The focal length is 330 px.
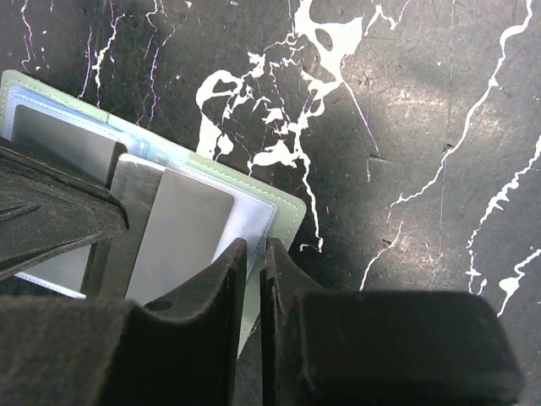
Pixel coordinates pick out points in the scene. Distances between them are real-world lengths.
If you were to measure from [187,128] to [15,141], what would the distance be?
87mm

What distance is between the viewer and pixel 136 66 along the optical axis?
5.86 inches

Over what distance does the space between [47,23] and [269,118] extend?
0.373 ft

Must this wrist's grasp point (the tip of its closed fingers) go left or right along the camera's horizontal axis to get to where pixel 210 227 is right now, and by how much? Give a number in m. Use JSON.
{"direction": "left", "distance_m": 0.020}

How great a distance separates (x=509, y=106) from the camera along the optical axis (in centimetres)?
12.3

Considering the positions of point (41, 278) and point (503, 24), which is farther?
point (41, 278)

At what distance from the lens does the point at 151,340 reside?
0.042 meters

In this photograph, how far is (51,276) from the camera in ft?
0.572

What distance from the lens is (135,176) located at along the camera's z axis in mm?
154

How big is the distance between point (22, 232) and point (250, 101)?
10.6 centimetres

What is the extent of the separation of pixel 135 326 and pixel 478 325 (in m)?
0.036

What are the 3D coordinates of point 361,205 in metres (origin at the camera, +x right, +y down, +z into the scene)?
(0.039, 0.000, 0.143)

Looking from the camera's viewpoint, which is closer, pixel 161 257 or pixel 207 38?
pixel 207 38

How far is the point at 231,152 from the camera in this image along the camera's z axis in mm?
149

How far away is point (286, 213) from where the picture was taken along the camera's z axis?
149 millimetres

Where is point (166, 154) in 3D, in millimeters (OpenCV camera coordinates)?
(-48, -24, 152)

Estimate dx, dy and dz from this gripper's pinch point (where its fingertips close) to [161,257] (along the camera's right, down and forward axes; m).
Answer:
(-0.046, 0.008, 0.012)

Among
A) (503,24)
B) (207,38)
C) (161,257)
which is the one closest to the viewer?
(503,24)

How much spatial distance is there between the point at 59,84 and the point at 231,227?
0.109 metres

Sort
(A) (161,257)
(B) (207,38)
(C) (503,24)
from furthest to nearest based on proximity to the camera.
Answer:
1. (A) (161,257)
2. (B) (207,38)
3. (C) (503,24)

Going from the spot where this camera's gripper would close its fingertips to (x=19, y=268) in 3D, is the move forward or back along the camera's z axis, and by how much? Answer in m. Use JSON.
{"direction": "back", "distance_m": 0.018}

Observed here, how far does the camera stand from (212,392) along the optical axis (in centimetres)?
7.4

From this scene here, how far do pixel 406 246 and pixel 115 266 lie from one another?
0.456 ft

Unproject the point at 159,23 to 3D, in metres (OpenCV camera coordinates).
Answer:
(-0.048, -0.079, 0.142)

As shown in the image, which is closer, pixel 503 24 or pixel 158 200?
pixel 503 24

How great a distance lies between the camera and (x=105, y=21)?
14.7cm

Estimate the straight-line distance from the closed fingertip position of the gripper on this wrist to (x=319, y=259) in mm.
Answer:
32
